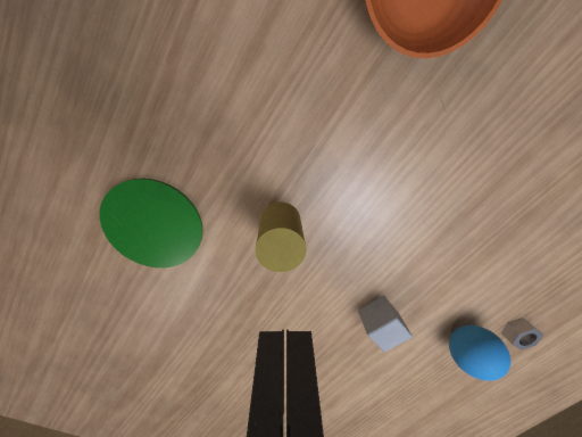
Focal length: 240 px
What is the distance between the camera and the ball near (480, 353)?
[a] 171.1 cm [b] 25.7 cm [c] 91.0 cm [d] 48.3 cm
[b]

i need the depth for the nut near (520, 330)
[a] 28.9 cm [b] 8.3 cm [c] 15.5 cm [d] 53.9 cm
[a]

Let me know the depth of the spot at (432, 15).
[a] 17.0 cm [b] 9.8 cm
[a]

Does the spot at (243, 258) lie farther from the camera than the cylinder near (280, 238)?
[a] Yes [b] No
[a]

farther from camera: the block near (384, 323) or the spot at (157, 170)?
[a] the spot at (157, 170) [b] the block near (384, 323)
[b]

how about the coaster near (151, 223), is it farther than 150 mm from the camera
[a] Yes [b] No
[a]

